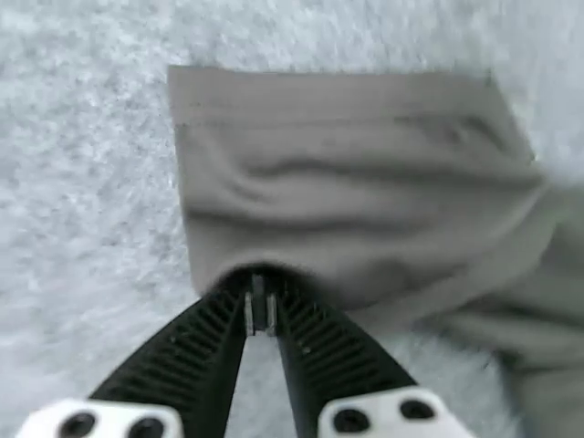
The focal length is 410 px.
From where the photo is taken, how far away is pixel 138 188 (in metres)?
0.138

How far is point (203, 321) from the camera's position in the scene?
0.104 meters

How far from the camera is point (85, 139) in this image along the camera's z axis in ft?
0.442

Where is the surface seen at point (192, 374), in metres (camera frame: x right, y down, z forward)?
(-0.019, 0.033, 0.086)

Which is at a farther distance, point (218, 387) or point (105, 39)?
point (105, 39)

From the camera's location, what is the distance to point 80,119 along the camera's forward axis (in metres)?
0.134

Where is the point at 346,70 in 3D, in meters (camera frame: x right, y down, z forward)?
(0.023, -0.051, 0.149)

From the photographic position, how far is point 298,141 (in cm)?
13.8

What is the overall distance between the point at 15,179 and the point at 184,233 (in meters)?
0.055

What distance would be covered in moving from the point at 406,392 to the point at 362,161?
80mm

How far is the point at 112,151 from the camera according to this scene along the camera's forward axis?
13.6cm

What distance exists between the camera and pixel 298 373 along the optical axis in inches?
3.49

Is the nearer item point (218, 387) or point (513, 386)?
point (218, 387)

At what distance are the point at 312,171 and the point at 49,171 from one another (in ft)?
0.278

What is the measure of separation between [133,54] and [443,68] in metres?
0.111

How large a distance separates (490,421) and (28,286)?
0.570ft

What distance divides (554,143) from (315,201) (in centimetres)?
10.5

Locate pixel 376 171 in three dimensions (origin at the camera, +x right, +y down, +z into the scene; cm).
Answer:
(3.2, -1.4, 14.0)

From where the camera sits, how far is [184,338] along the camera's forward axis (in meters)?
0.097

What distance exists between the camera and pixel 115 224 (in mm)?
138
